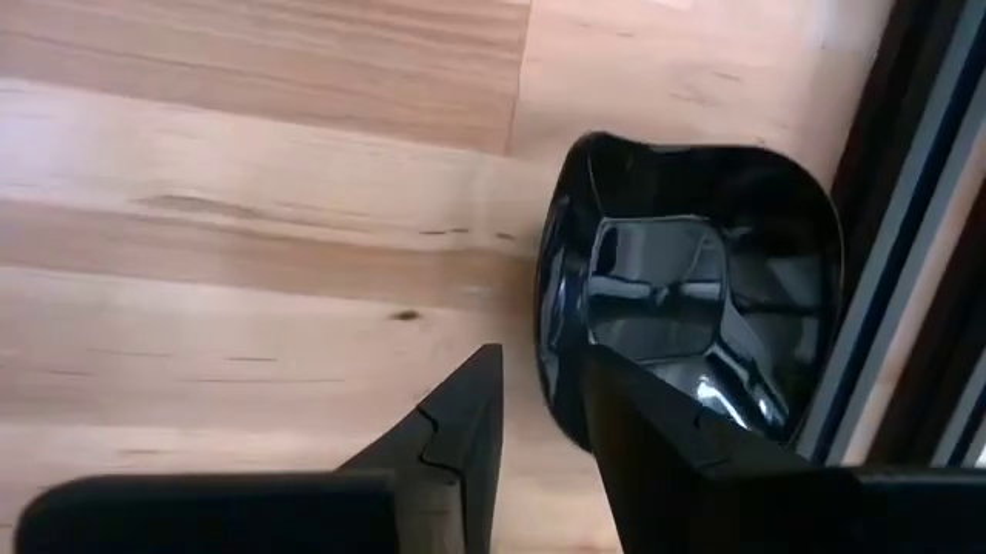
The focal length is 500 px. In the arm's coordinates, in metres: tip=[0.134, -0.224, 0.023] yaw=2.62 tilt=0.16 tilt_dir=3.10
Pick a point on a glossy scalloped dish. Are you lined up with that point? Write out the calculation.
Glossy scalloped dish: pixel (689, 300)
Going straight down, the gripper lands at: (536, 335)
Offset right in the picture: about 0.043 m
Offset up in the picture: about 0.006 m
Picture right, in the arm's axes = (cos(yaw), sin(yaw)) = (cos(2.62), sin(2.62)) = (-0.867, 0.498)
Picture up, in the arm's axes = (-sin(yaw), cos(yaw)) = (-0.498, -0.867)
Move = offset right * picture right + offset up * picture up = 0.043 * (-0.867, 0.498) + 0.006 * (-0.498, -0.867) = (-0.040, 0.016) m
Goal = tip + move = (0.134, -0.224) + (-0.040, 0.016) = (0.094, -0.208) m
Length of the move = sqrt((-0.040)^2 + 0.016^2) = 0.043 m
Lined up (within 0.02 m)? 0.043 >= 0.02, so no
